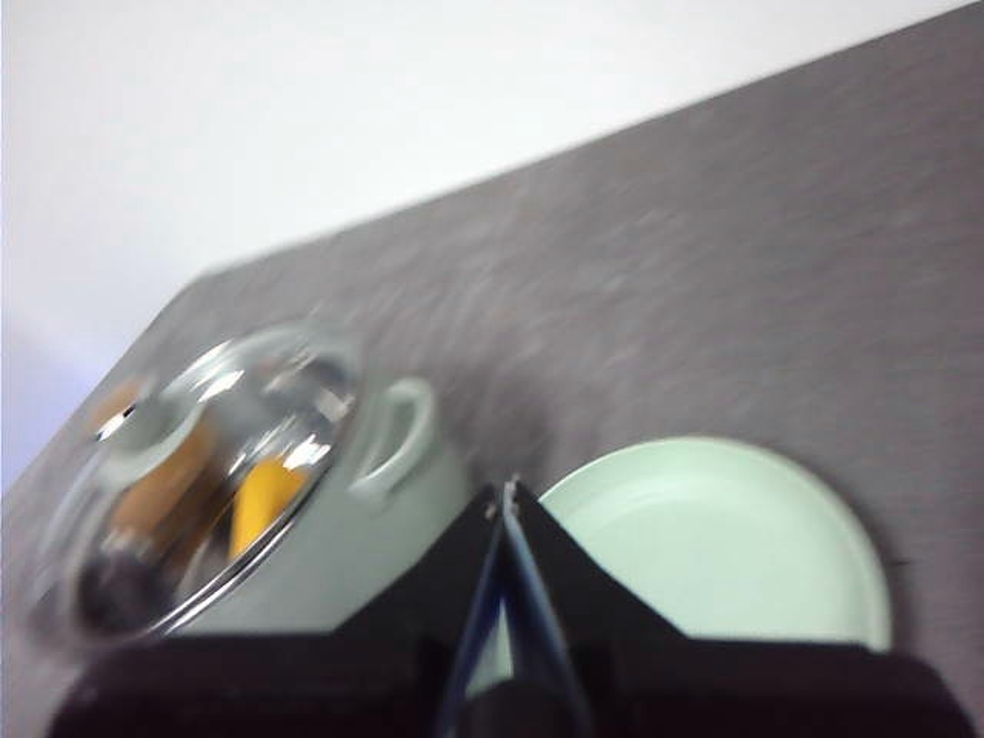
Is the target, the plate seen at (723,534), left or right of where the fingers are?
Right
What direction, left or right, puts the gripper in line with the lid seen at (206,462)?
Left
I need the approach-axis distance from the fingertips to the plate seen at (723,534).
0.190 metres
